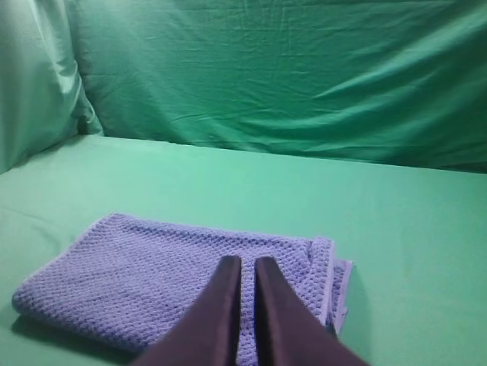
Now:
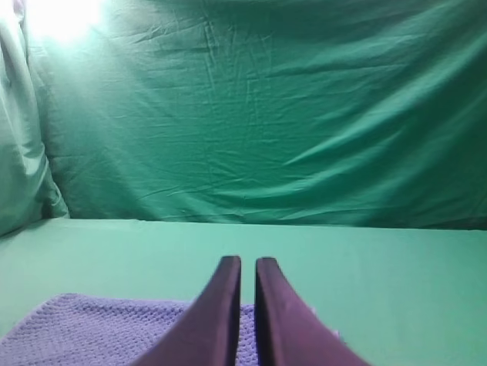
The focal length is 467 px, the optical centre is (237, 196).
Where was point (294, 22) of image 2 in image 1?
out of view
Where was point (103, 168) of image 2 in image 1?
[134, 89]
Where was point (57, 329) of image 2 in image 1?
[110, 245]
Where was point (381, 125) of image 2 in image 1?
[413, 64]
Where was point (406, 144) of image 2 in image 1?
[436, 84]
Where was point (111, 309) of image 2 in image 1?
[155, 230]
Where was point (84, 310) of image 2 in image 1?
[132, 229]
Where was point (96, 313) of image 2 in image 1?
[143, 233]
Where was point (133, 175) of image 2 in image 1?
[164, 98]
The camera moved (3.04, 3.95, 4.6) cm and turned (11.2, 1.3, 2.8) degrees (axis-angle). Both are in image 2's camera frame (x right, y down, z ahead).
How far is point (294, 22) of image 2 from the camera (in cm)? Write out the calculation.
Same point in image 1: out of view, so can't triangulate
Estimated depth ≈ 74.0 cm
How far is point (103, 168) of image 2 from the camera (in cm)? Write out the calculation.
Same point in image 1: (134, 89)
Lens distortion: small
Corrected for the turn = (134, 89) rotated by (-11.2, -1.3, -2.8) degrees = (123, 187)
Shift in x = 123 - 103 = 20 px
Pixels from centre = 123 - 237 = -114 px
Depth = (focal length * move right - pixels from centre * move ahead) / shift = (467 * 3.04 - (-114) * 4.6) / 20 = (1419.68 - (-524.4)) / 20 = 1944.08 / 20 = 97.2 cm
